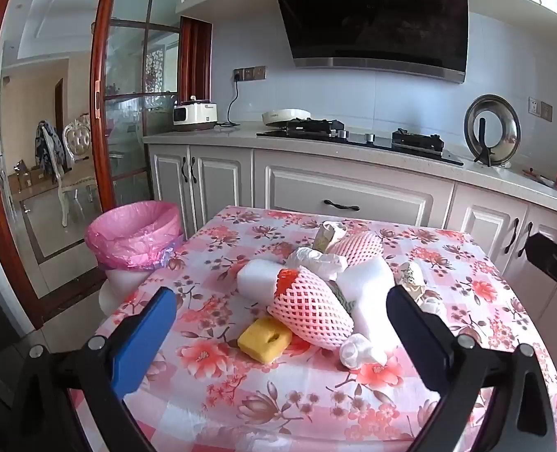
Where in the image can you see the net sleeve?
(312, 308)

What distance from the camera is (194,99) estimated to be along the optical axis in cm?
131.6

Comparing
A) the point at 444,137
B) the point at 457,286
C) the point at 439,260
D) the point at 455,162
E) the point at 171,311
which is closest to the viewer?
the point at 171,311

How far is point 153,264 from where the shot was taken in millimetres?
484

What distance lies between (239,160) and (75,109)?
456.6 cm

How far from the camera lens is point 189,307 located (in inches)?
15.75

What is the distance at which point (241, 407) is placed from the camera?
0.25 meters

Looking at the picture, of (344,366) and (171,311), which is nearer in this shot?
(171,311)

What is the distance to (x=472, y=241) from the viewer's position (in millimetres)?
609

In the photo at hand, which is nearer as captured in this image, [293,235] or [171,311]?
[171,311]

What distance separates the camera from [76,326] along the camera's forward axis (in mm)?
935

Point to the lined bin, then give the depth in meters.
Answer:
(135, 240), 0.456 meters

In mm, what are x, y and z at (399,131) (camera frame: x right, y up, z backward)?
(467, 364, -858)

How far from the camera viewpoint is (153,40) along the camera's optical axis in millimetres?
1191

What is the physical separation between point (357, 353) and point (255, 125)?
1396 millimetres

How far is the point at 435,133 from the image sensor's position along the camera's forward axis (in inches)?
41.19

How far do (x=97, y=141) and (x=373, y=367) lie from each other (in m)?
1.54

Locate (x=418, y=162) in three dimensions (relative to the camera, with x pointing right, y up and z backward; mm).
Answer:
(414, 186, -657)

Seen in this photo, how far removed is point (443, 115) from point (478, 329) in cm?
110.1
